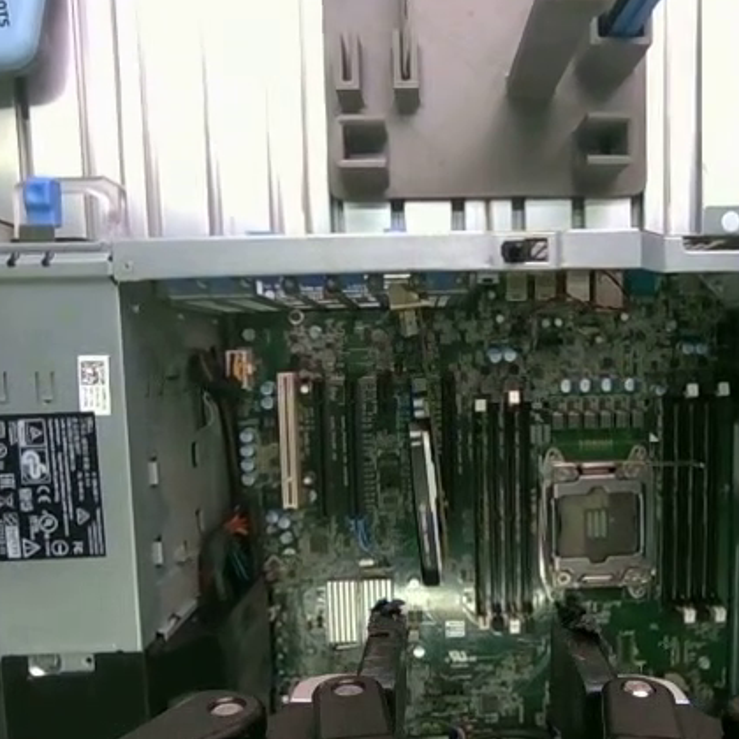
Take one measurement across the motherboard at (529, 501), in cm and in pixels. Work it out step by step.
True size ≈ 31.2 cm
Opposite edges: (248, 511), (726, 495)
Apparent size = sqrt((726 - 248)^2 + (511 - 495)^2) = 478 px
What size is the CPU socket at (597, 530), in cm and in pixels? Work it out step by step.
True size ≈ 8.3 cm
Opposite edges: (597, 461), (597, 586)
Apparent size = 586 - 461 = 125 px
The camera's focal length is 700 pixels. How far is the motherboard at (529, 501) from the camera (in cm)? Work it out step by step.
Depth = focal length * true size / apparent size = 700 * 31.2 / 478 = 45.7 cm
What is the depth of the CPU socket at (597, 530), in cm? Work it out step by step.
Depth = focal length * true size / apparent size = 700 * 8.3 / 125 = 46.5 cm
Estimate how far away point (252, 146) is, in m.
0.45
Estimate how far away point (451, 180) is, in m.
0.45
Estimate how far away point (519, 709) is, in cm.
46.9
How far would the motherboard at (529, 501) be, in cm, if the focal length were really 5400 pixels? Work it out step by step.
Depth = focal length * true size / apparent size = 5400 * 31.2 / 478 = 352.5 cm
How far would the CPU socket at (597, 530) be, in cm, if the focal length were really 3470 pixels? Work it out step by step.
Depth = focal length * true size / apparent size = 3470 * 8.3 / 125 = 230.4 cm
